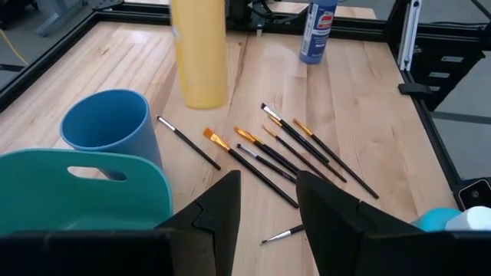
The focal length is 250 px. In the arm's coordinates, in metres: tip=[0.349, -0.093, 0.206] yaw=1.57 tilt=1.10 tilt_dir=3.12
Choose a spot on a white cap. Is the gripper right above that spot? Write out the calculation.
White cap: at (472, 221)
Going straight down, the gripper lands: below the image
Gap right in the image: about 0.129 m
Gap up in the image: about 0.005 m
Image right, in the arm's axes = (cos(yaw), sin(yaw)) = (cos(1.57), sin(1.57)) = (0.001, 1.000)
Image up, in the arm's axes = (-sin(yaw), cos(yaw)) = (-1.000, 0.001)
Move = gap right * image right + gap up * image up = 0.129 * (0.001, 1.000) + 0.005 * (-1.000, 0.001) = (-0.005, 0.129) m
Goal = tip + move = (0.349, -0.093) + (-0.005, 0.129) = (0.344, 0.036) m
Length of the move = sqrt((-0.005)^2 + 0.129^2) = 0.129 m
Lined up (within 0.02 m)? 0.129 >= 0.02, so no
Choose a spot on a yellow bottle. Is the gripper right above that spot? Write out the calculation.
Yellow bottle: at (198, 15)
Going straight down, the gripper lands: below the image
Gap right in the image: about -0.052 m
Gap up in the image: about 0.160 m
Image right, in the arm's axes = (cos(yaw), sin(yaw)) = (cos(1.57), sin(1.57)) = (0.001, 1.000)
Image up, in the arm's axes = (-sin(yaw), cos(yaw)) = (-1.000, 0.001)
Move = gap right * image right + gap up * image up = -0.052 * (0.001, 1.000) + 0.160 * (-1.000, 0.001) = (-0.160, -0.052) m
Goal = tip + move = (0.349, -0.093) + (-0.160, -0.052) = (0.189, -0.145) m
Length of the move = sqrt((-0.160)^2 + (-0.052)^2) = 0.168 m
Lined up (within 0.02 m)? 0.168 >= 0.02, so no
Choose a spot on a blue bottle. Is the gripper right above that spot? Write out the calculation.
Blue bottle: at (316, 31)
Going straight down, the gripper lands: below the image
Gap right in the image: about 0.125 m
Gap up in the image: about 0.410 m
Image right, in the arm's axes = (cos(yaw), sin(yaw)) = (cos(1.57), sin(1.57)) = (0.001, 1.000)
Image up, in the arm's axes = (-sin(yaw), cos(yaw)) = (-1.000, 0.001)
Move = gap right * image right + gap up * image up = 0.125 * (0.001, 1.000) + 0.410 * (-1.000, 0.001) = (-0.410, 0.125) m
Goal = tip + move = (0.349, -0.093) + (-0.410, 0.125) = (-0.061, 0.032) m
Length of the move = sqrt((-0.410)^2 + 0.125^2) = 0.429 m
Lined up (within 0.02 m)? 0.429 >= 0.02, so no
